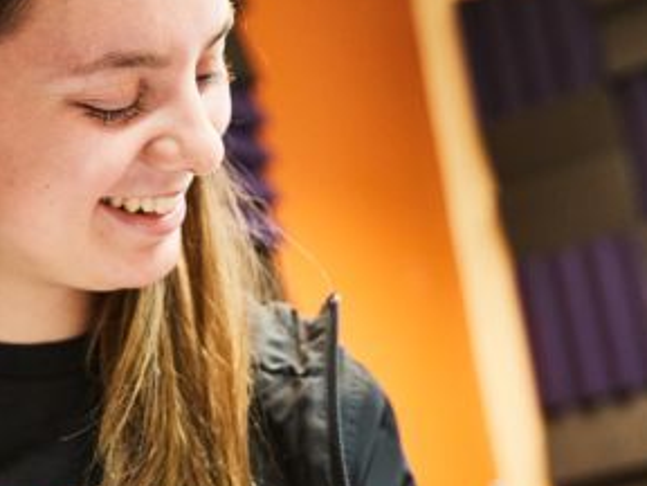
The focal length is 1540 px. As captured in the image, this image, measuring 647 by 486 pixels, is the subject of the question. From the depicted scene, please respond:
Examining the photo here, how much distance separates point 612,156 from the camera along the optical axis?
399 centimetres

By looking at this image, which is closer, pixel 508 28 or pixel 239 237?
pixel 239 237

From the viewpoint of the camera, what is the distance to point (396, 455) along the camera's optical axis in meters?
1.37

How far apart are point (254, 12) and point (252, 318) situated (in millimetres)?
2324

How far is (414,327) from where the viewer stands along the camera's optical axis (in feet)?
12.9

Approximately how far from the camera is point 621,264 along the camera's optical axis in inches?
155

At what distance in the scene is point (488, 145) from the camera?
4.20 metres

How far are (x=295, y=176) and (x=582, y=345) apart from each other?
887mm

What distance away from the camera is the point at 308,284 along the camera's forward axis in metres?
3.39

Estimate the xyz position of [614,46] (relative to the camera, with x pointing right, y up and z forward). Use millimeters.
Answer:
(742, 504, 4028)

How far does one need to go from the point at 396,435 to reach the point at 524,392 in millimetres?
2780

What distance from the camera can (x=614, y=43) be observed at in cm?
403

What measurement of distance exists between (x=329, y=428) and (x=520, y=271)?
9.37ft

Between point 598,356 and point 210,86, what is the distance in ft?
9.22

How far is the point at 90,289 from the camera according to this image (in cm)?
128

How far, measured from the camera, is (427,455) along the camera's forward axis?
12.3 ft

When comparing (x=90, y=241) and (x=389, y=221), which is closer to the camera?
(x=90, y=241)

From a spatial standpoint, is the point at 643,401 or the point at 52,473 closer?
the point at 52,473

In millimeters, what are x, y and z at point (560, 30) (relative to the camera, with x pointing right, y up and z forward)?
(618, 556, 4103)

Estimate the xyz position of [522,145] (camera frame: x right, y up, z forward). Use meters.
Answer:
(0.52, 0.26, 4.13)

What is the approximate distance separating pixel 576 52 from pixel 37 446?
298 centimetres
